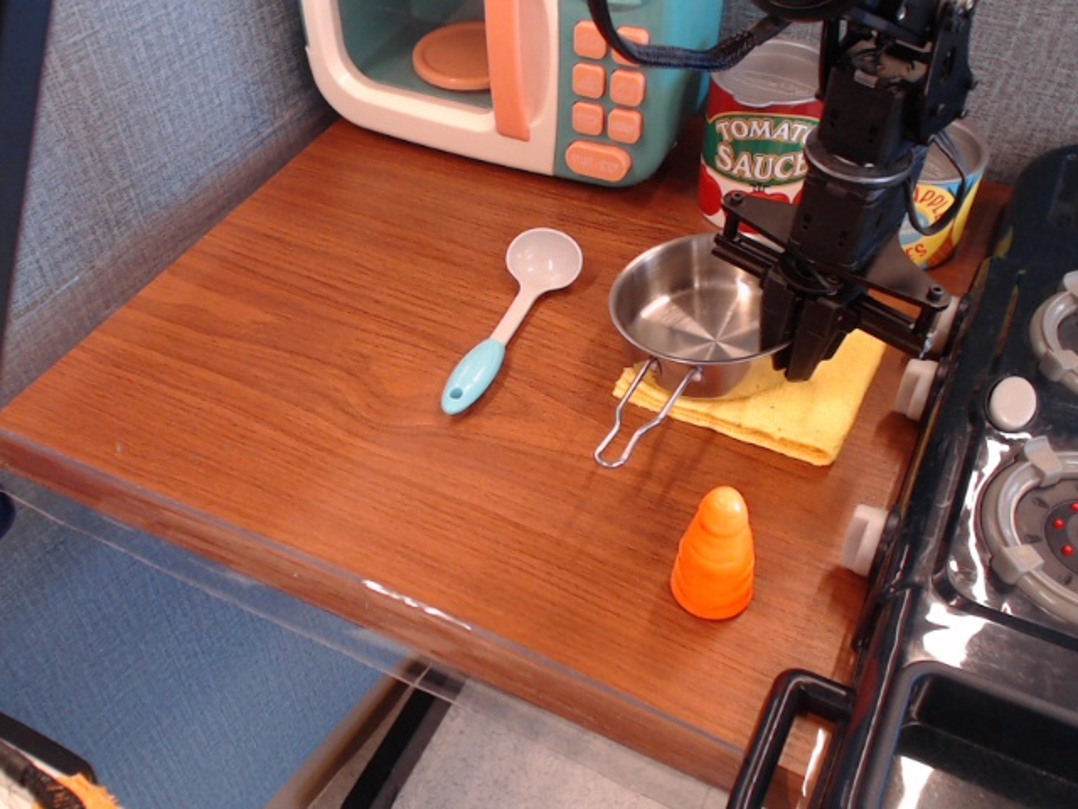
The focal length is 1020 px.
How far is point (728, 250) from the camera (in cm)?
45.6
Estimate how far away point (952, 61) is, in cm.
35.4
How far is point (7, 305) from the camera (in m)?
0.152
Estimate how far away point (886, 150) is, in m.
0.372
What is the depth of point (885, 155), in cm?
37.4
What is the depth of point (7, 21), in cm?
13.3
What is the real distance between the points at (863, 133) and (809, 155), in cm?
2.2
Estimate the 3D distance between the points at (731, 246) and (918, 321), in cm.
8.8
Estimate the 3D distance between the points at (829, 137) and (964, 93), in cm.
5.0
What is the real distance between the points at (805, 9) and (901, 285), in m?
0.149
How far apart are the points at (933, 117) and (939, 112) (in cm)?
0.3
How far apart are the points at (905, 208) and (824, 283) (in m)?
0.044
